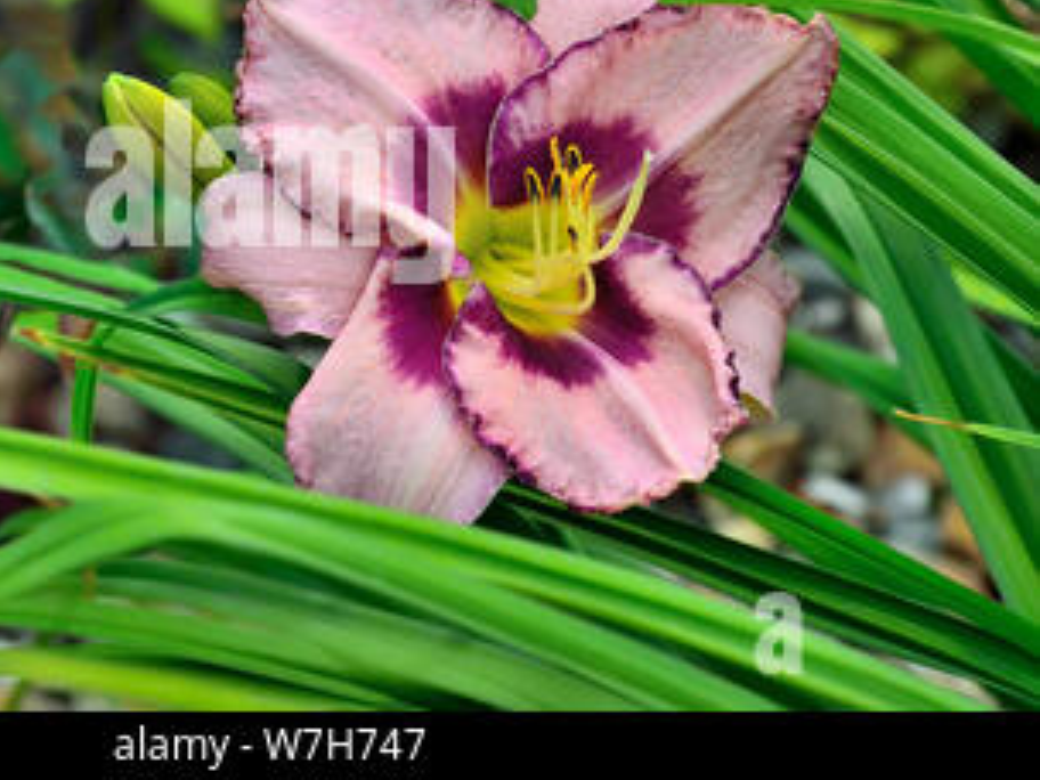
- the green flower bud located at (162, 135) est. width: 0.015 m
- the pink petal located at (685, 124) width across: 0.056 m
- camera range to the green flower bud located at (162, 135): 0.532 m
